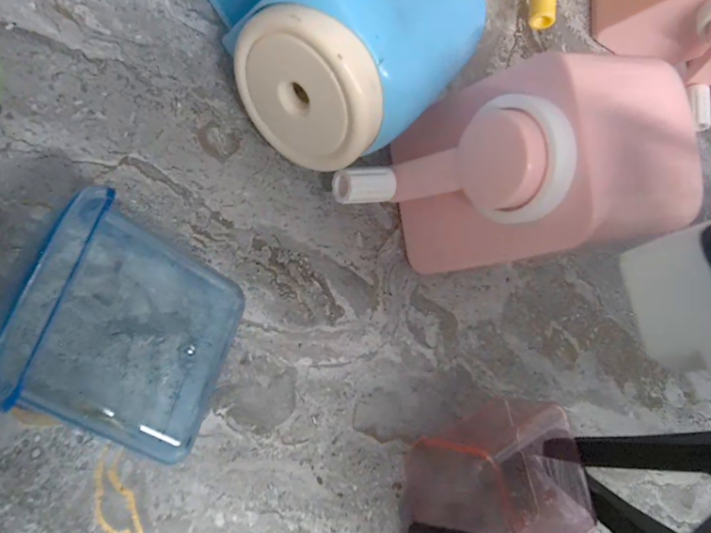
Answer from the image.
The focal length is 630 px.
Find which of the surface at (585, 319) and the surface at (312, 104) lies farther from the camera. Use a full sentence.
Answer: Out of the surface at (585, 319) and the surface at (312, 104), the one further from the camera is the surface at (585, 319).
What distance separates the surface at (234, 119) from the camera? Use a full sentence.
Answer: The depth of the surface at (234, 119) is 0.204 metres.
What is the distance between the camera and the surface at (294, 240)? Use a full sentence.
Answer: The surface at (294, 240) has a depth from the camera of 0.212 metres.
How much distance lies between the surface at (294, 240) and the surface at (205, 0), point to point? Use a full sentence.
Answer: The distance from the surface at (294, 240) to the surface at (205, 0) is 0.079 metres.
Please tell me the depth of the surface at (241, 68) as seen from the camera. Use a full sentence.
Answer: The surface at (241, 68) lies at roughly 0.188 metres from the camera.
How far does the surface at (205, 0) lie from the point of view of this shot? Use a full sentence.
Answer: In camera coordinates, the surface at (205, 0) has a depth of 0.203 metres.
